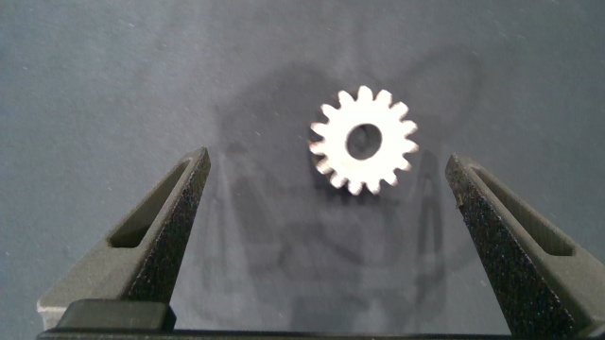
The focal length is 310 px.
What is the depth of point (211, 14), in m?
0.137
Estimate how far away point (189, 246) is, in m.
0.158
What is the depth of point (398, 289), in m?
0.168
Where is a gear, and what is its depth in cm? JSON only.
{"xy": [364, 111], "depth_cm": 12.8}
